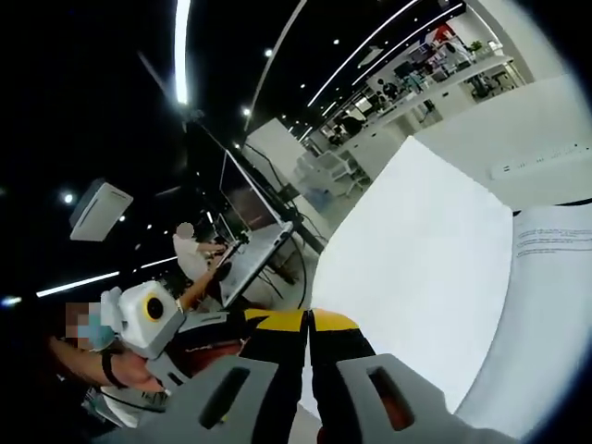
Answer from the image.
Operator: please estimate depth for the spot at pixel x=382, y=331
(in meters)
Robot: 0.208m
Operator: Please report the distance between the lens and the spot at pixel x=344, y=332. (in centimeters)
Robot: 8.1cm
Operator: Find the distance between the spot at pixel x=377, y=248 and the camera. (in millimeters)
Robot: 371mm
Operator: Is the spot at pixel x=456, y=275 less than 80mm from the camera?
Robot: Nope
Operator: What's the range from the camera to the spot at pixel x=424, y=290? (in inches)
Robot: 8.2in
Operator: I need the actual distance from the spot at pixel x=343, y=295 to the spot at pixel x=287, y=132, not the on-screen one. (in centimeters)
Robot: 479.0cm
